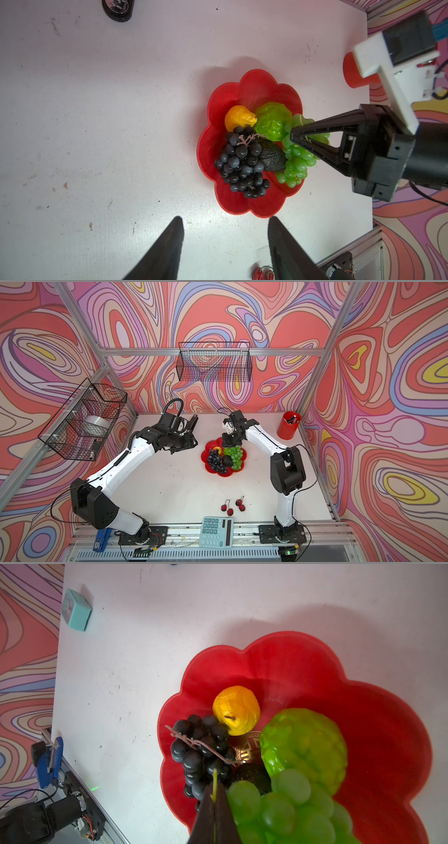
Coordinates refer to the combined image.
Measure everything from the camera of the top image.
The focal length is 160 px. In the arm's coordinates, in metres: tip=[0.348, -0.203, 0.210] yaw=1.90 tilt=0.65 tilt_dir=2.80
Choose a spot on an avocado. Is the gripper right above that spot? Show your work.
Avocado: at (271, 157)
Spot straight below the gripper: (174, 172)
Error right in the image ≈ 0.163 m
Error up in the image ≈ 0.020 m
Image right, in the arm's axes = (cos(yaw), sin(yaw)) = (cos(1.90), sin(1.90)) = (-0.323, 0.946)
Image up, in the arm's axes = (-sin(yaw), cos(yaw)) = (-0.946, -0.323)
Move = error right × image right + error up × image up = 0.163 × (-0.323, 0.946) + 0.020 × (-0.946, -0.323) = (-0.072, 0.148) m
Target = tip + move = (0.348, -0.203) + (-0.072, 0.148) = (0.276, -0.055) m
Length of the move = √((-0.072)² + 0.148²) = 0.165 m
Lined up (within 0.02 m)? 0.165 ≥ 0.02, so no
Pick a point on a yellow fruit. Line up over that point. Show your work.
Yellow fruit: at (239, 117)
Spot straight below the gripper: (174, 172)
Error right in the image ≈ 0.096 m
Error up in the image ≈ 0.088 m
Image right, in the arm's axes = (cos(yaw), sin(yaw)) = (cos(1.90), sin(1.90)) = (-0.323, 0.946)
Image up, in the arm's axes = (-sin(yaw), cos(yaw)) = (-0.946, -0.323)
Move = error right × image right + error up × image up = 0.096 × (-0.323, 0.946) + 0.088 × (-0.946, -0.323) = (-0.114, 0.062) m
Target = tip + move = (0.348, -0.203) + (-0.114, 0.062) = (0.234, -0.141) m
Length of the move = √((-0.114)² + 0.062²) = 0.130 m
Lined up to begin with (within 0.02 m)? 0.130 ≥ 0.02, so no
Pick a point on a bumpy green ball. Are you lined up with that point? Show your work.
Bumpy green ball: at (272, 121)
Spot straight below the gripper: (174, 172)
Error right in the image ≈ 0.159 m
Error up in the image ≈ 0.083 m
Image right, in the arm's axes = (cos(yaw), sin(yaw)) = (cos(1.90), sin(1.90)) = (-0.323, 0.946)
Image up, in the arm's axes = (-sin(yaw), cos(yaw)) = (-0.946, -0.323)
Move = error right × image right + error up × image up = 0.159 × (-0.323, 0.946) + 0.083 × (-0.946, -0.323) = (-0.130, 0.124) m
Target = tip + move = (0.348, -0.203) + (-0.130, 0.124) = (0.218, -0.079) m
Length of the move = √((-0.130)² + 0.124²) = 0.180 m
Lined up (within 0.02 m)? 0.180 ≥ 0.02, so no
